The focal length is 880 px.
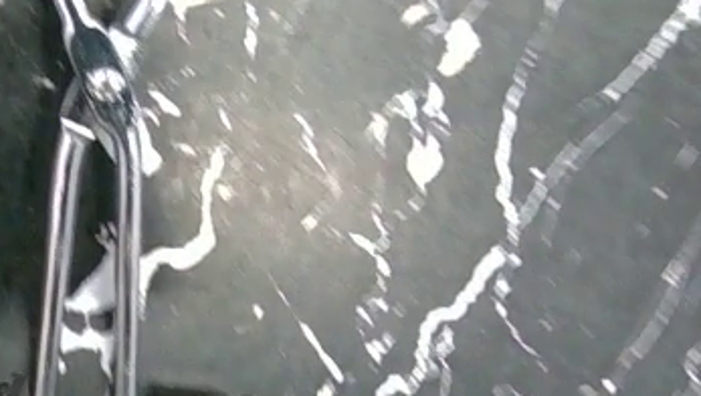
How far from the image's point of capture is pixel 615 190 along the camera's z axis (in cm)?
19.6

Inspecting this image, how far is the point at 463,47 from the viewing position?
6.71 inches

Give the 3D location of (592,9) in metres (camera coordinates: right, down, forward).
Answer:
(0.042, -0.033, 0.177)

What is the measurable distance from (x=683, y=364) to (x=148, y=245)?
0.435ft

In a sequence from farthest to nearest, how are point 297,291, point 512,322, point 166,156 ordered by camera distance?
1. point 512,322
2. point 297,291
3. point 166,156

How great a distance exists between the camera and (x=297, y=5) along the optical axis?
0.156 metres

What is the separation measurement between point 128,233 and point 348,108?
0.046 meters

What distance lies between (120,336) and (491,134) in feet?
0.267

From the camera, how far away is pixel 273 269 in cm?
17.5

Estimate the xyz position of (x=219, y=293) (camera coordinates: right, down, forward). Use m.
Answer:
(-0.026, 0.019, 0.172)

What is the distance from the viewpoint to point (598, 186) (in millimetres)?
194

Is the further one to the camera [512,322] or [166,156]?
[512,322]

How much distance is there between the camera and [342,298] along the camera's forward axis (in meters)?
0.183

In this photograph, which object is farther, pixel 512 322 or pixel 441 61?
pixel 512 322

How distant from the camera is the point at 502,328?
0.201m

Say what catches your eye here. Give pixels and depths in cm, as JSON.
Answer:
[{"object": "black marbled table", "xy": [548, 217], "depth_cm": 19.3}]

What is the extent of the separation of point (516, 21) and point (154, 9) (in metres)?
0.066

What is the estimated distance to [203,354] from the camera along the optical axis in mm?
177
